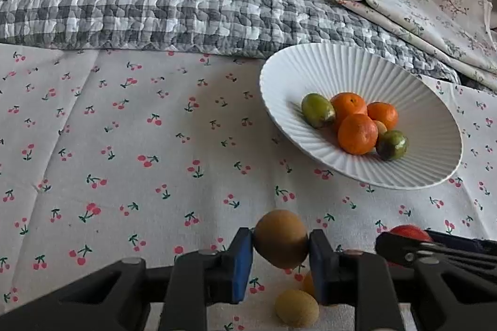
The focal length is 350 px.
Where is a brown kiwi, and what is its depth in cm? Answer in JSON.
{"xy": [281, 239], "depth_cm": 13.9}
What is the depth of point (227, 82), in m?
0.362
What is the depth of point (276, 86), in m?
0.328
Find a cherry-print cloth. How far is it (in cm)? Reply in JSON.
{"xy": [97, 144], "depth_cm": 27.2}
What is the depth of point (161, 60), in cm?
36.2
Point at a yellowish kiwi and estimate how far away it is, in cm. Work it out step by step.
Pixel: (296, 307)
Endpoints: (273, 308), (319, 308)
Size in the image = 319 - 273 = 46 px
Actual size ~ 2.8 cm
Distance from the camera = focal length * actual size / size in the image = 350 * 2.8 / 46 = 21.3 cm
